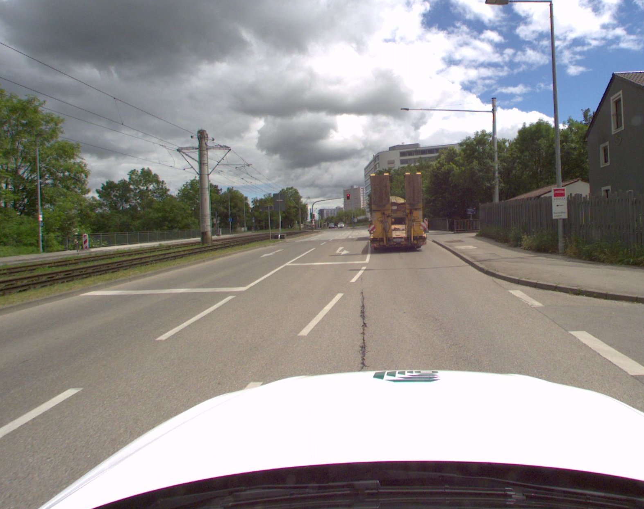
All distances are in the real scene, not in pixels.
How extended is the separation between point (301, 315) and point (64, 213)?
32626 millimetres

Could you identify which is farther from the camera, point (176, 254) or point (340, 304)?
point (176, 254)

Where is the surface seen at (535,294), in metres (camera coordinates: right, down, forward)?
(4.18, 0.80, 7.18)

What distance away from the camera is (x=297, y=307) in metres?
7.32

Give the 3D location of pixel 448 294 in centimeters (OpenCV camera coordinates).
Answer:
(256, 80, 770)

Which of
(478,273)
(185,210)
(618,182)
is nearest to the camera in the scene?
(478,273)

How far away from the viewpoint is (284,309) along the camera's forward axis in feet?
23.4

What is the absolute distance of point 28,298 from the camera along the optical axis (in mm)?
9440

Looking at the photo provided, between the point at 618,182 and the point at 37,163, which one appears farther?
the point at 37,163

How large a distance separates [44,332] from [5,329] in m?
0.75

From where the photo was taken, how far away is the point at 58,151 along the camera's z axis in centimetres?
3688

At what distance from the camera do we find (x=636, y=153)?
56.4ft

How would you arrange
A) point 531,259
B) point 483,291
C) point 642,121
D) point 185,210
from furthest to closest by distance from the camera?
point 185,210, point 642,121, point 531,259, point 483,291

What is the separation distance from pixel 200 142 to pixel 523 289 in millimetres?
28163

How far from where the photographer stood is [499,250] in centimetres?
1382

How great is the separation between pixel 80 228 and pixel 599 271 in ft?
137

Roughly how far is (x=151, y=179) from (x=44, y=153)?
114ft

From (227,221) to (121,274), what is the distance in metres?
67.3

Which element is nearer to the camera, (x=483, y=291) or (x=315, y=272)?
(x=483, y=291)

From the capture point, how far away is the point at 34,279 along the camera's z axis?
14667 mm

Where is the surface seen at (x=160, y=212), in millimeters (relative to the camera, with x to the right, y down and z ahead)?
(-21972, -6059, 61770)

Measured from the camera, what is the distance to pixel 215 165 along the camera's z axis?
31343mm

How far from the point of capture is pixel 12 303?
8.66m
